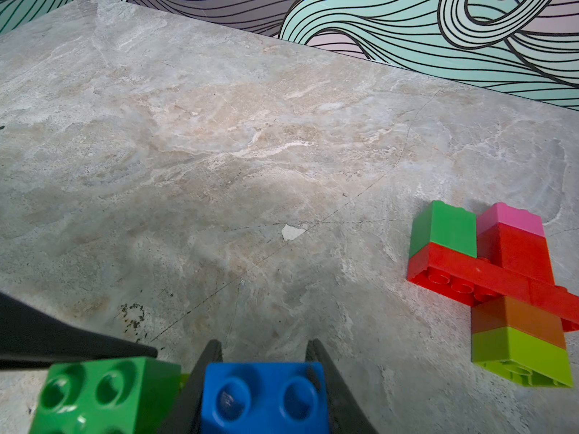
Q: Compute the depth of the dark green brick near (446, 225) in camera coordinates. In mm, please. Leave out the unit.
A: 193
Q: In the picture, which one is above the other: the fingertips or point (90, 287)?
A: point (90, 287)
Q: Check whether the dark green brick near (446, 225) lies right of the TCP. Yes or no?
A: yes
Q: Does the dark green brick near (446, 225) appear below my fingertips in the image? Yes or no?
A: no
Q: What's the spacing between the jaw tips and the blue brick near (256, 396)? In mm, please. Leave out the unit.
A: 31
